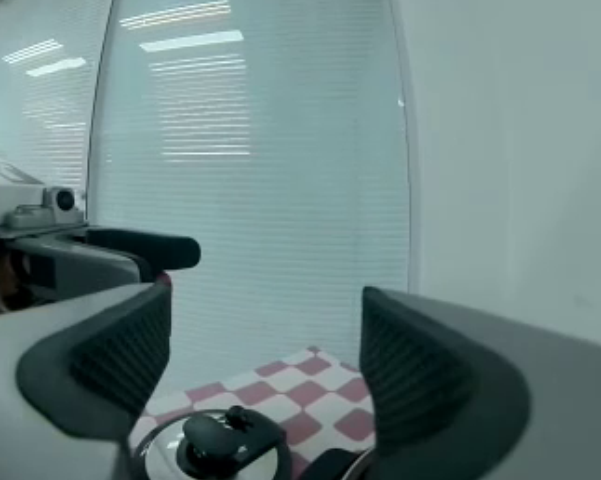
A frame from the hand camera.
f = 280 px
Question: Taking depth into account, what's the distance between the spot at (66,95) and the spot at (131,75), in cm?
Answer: 32.8 cm

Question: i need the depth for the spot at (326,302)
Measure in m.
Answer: 0.840 m

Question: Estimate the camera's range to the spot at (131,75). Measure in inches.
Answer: 29.4 in

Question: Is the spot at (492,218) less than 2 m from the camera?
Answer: Yes

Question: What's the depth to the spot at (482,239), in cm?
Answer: 75.2 cm

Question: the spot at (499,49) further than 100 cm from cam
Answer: No

